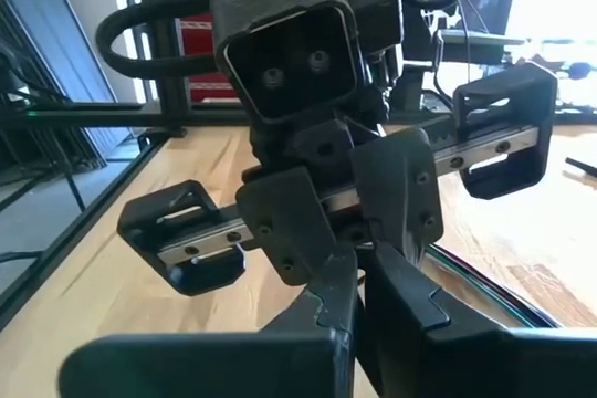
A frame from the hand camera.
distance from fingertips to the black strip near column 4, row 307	9.0 in
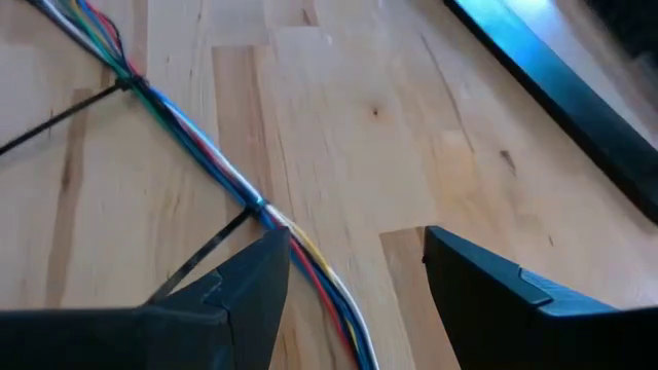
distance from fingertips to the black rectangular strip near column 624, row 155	10.2 in
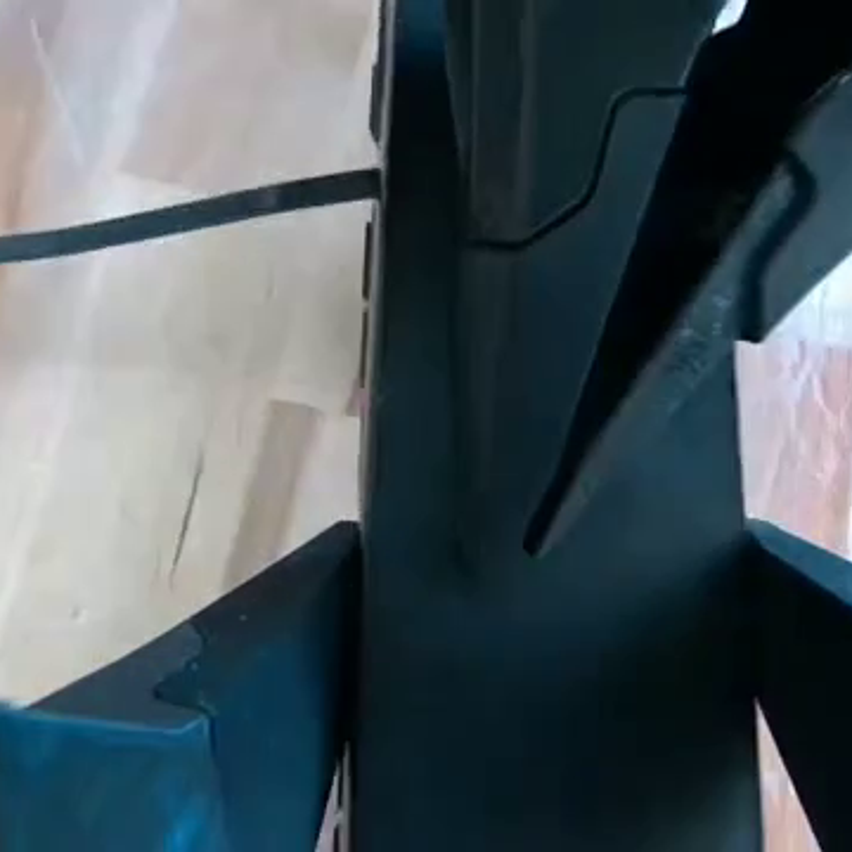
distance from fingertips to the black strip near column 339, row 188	4.1 in
